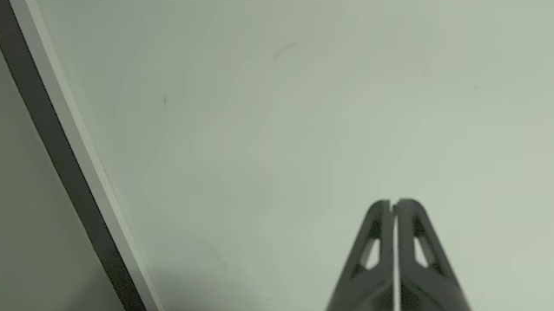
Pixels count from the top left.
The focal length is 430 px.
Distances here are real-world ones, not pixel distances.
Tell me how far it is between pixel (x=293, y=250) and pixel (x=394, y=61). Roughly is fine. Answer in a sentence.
Taking depth into account, pixel (x=293, y=250) and pixel (x=394, y=61) are 37 cm apart.
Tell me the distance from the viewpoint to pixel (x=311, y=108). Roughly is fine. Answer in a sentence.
The range from the camera to pixel (x=311, y=108) is 59 cm.
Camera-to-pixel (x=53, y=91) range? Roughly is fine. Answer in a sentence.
Pixel (x=53, y=91) appears at a camera distance of 65 cm.
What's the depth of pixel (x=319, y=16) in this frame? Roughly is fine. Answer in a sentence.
Measured from the camera, pixel (x=319, y=16) is 52 cm away.
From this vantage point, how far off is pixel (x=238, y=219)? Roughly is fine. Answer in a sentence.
The distance from the camera to pixel (x=238, y=219) is 72 cm.
